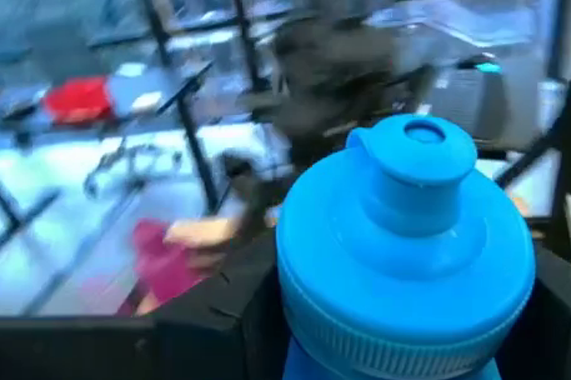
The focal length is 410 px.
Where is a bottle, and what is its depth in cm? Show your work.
Pixel: (406, 264)
Opposite edges: (278, 250), (534, 250)
Size in the image = 534 - 278 = 256 px
True size ≈ 5.1 cm
Distance from the camera = focal length · true size / size in the image = 410 · 5.1 / 256 = 8.2 cm
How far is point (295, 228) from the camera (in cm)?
8.1
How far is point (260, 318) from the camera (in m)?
0.08
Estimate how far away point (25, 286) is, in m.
2.06
